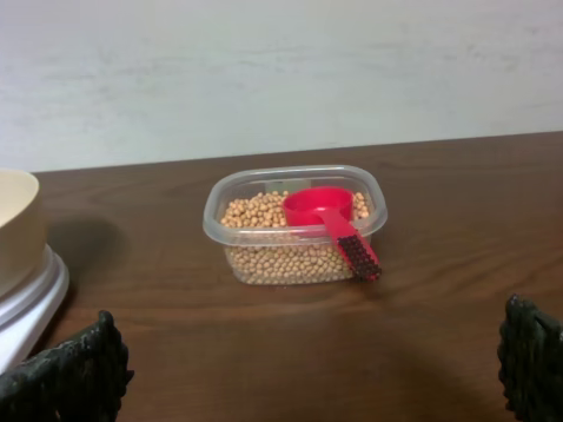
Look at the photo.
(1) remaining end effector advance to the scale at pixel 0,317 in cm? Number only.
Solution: 15.6
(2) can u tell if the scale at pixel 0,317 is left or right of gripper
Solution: left
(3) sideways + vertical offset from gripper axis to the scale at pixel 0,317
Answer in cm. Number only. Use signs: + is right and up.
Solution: (-23.3, -12.4)
